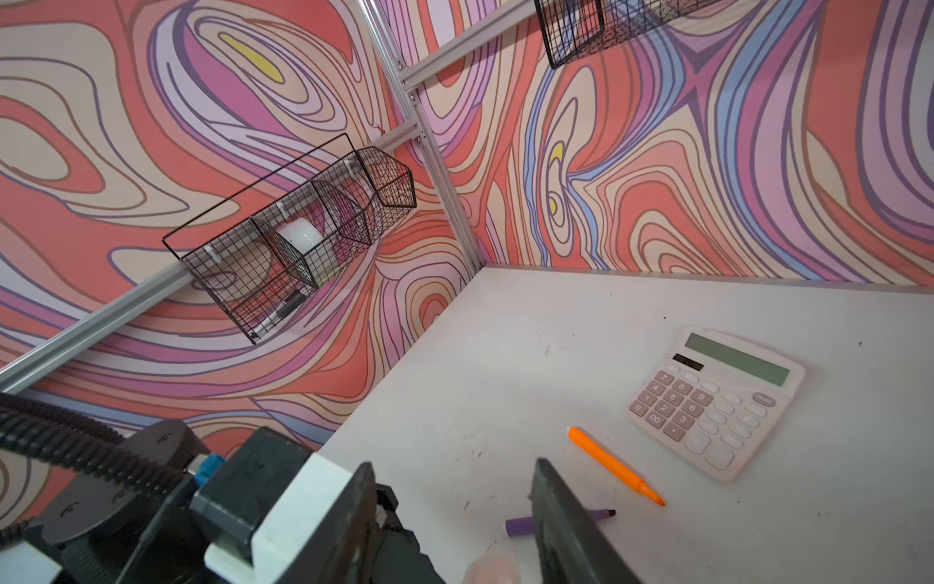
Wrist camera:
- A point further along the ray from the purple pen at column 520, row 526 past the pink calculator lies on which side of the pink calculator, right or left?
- right
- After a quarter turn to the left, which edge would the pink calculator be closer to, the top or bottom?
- top
